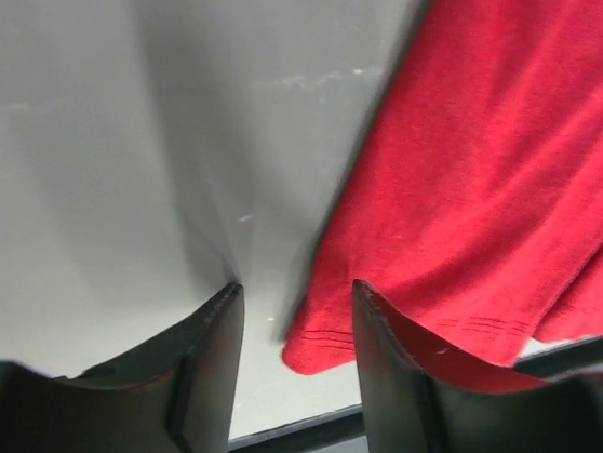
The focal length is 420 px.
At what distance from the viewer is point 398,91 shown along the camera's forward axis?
0.380ft

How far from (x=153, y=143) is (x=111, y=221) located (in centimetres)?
2.7

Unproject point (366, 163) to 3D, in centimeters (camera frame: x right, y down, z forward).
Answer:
(1.9, -1.8, 12.4)

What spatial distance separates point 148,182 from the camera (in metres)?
0.113

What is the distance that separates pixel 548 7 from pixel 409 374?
0.328 feet

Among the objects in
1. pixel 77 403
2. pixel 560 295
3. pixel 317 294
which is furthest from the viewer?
pixel 560 295

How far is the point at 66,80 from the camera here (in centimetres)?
9.2

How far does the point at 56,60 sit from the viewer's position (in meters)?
0.089

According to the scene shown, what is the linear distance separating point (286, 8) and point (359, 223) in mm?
69

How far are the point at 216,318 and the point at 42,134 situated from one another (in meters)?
0.060

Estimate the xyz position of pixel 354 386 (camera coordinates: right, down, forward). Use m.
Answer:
(0.028, 0.084, 0.218)

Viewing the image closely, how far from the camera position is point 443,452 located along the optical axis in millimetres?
59

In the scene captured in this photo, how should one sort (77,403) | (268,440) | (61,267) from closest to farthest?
(77,403) → (61,267) → (268,440)

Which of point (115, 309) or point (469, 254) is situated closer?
point (115, 309)

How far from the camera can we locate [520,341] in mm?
221

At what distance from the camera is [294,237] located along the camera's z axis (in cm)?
14.0

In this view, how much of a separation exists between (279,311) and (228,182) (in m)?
0.063

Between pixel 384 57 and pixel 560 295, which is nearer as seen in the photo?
pixel 384 57

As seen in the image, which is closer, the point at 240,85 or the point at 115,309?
the point at 240,85

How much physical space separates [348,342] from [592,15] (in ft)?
0.451

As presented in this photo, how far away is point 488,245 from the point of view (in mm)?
167

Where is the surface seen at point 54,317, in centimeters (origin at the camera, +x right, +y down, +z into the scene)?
(-7.9, 2.9, 13.2)

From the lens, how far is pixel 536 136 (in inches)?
5.54
